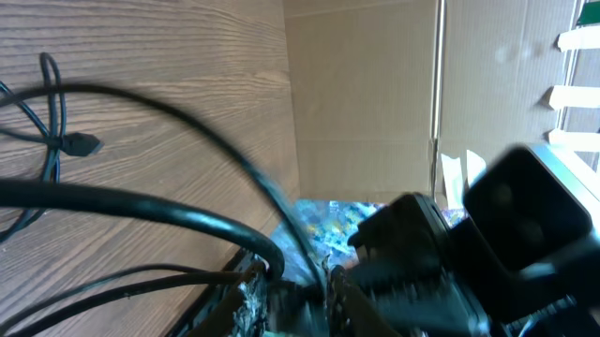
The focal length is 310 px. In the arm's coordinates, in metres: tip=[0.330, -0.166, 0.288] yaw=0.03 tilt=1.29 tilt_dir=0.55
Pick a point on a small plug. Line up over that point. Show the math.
Small plug: pixel (80, 145)
Spot straight below the gripper: left of the image
Error right in the image ≈ 0.145 m
Error up in the image ≈ 0.069 m
Image right, in the arm's axes = (cos(yaw), sin(yaw)) = (cos(0.03), sin(0.03)) = (1.000, 0.030)
Image up, in the arm's axes = (-sin(yaw), cos(yaw)) = (-0.030, 1.000)
Move = error right × image right + error up × image up = 0.145 × (1.000, 0.030) + 0.069 × (-0.030, 1.000) = (0.143, 0.073) m
Goal = tip + move = (0.330, -0.166) + (0.143, 0.073) = (0.473, -0.093) m
Length of the move = √(0.143² + 0.073²) = 0.161 m
Lined up before the move (within 0.02 m)? 0.161 ≥ 0.02, so no
